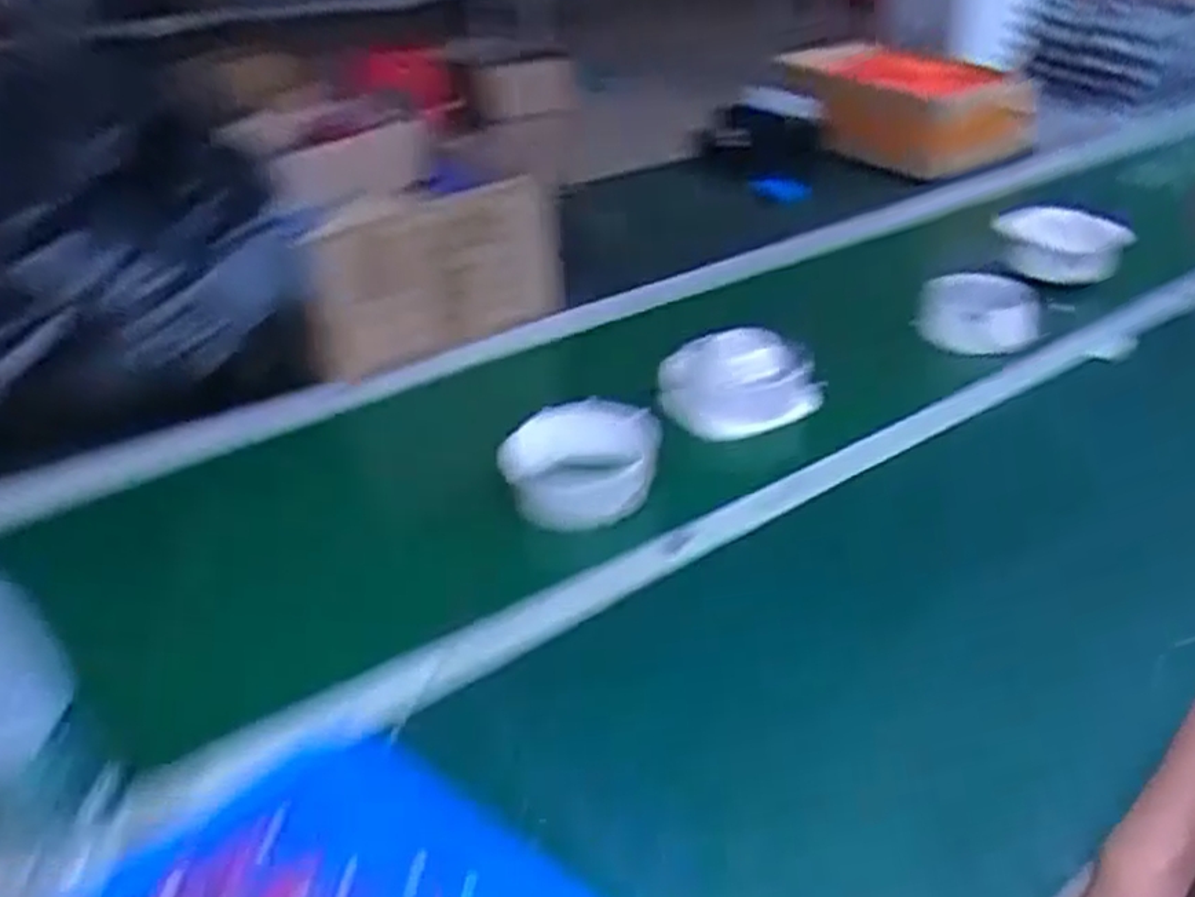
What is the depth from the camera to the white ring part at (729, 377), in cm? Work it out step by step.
Opposite edges: (657, 388), (821, 388)
Real size across the line of sight: about 17.1 cm
Apparent size = 821 - 657 = 164 px
Focal length: about 1030 px
Depth = focal length * real size / apparent size = 1030 * 17.1 / 164 = 107.4 cm
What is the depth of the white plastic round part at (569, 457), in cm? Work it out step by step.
Opposite edges: (496, 465), (656, 465)
Real size across the line of sight: about 15.2 cm
Apparent size = 656 - 496 = 160 px
Depth = focal length * real size / apparent size = 1030 * 15.2 / 160 = 97.8 cm
